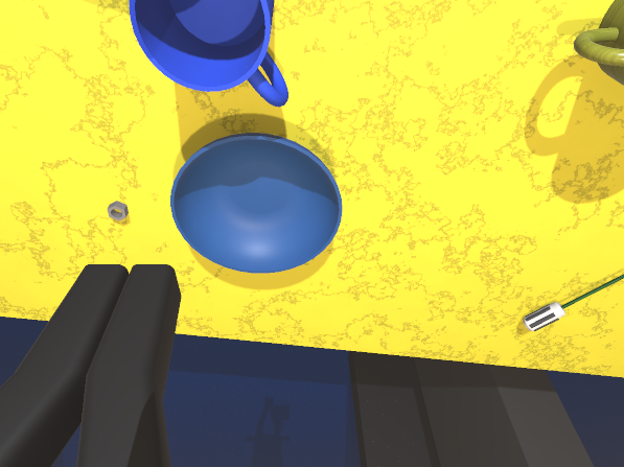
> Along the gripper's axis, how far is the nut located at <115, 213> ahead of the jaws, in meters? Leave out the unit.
0.279
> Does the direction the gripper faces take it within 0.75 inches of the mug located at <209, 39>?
no
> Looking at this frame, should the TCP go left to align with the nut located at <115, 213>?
yes
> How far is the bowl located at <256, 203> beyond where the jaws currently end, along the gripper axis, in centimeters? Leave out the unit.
28.1
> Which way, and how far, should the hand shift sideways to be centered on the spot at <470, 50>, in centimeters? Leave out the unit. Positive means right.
16.6
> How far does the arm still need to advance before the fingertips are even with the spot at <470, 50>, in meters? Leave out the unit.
0.285
